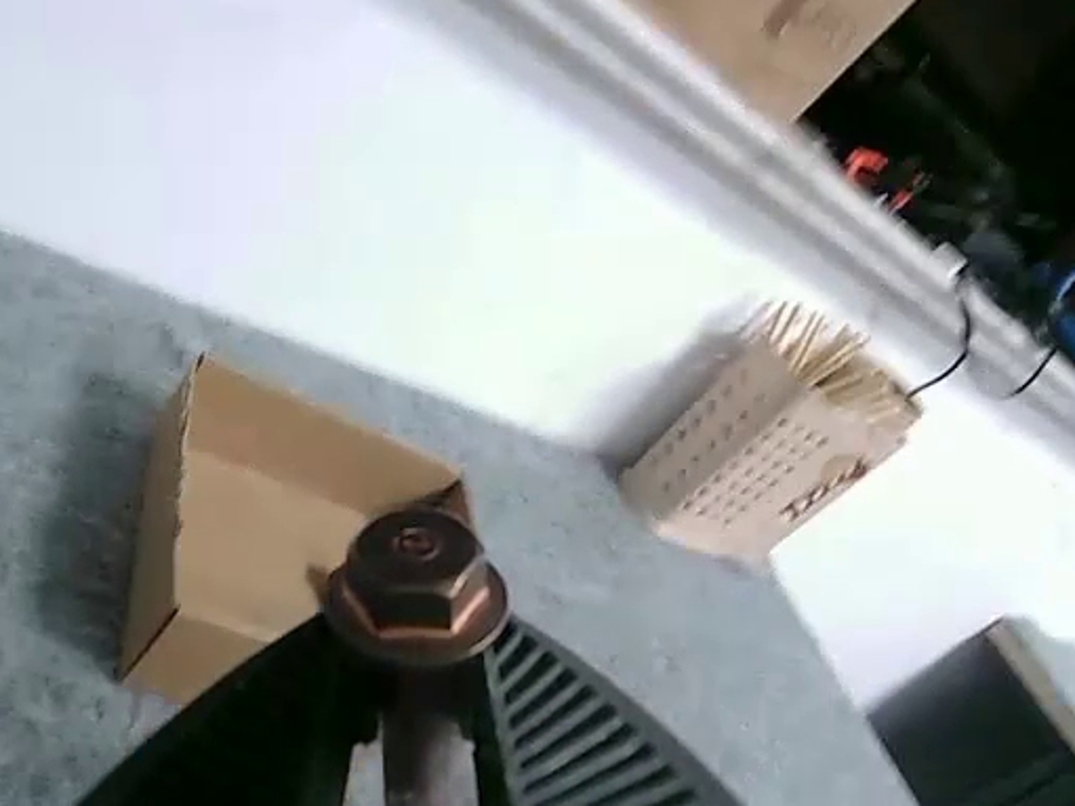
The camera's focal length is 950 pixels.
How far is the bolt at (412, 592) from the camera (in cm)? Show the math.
Actual span ≈ 2.0 cm
Edges: (340, 635), (482, 553)
Span in the image = √((482 - 340)² + (635 - 553)²) = 164 px
Depth = focal length · actual span / span in the image = 950 · 2.0 / 164 = 11.6 cm
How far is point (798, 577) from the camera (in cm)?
96.8
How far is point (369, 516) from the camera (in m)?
0.514
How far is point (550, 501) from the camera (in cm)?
65.5
